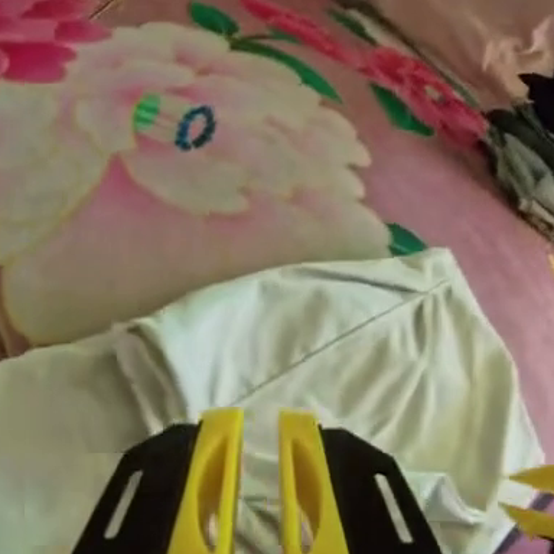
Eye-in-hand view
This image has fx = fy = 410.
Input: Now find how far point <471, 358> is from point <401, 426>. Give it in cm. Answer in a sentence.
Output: That's roughly 13.0 cm.
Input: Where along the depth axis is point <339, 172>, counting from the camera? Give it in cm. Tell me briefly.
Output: Estimated at 51.3 cm.
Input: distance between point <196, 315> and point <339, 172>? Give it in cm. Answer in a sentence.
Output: It's about 31.7 cm.
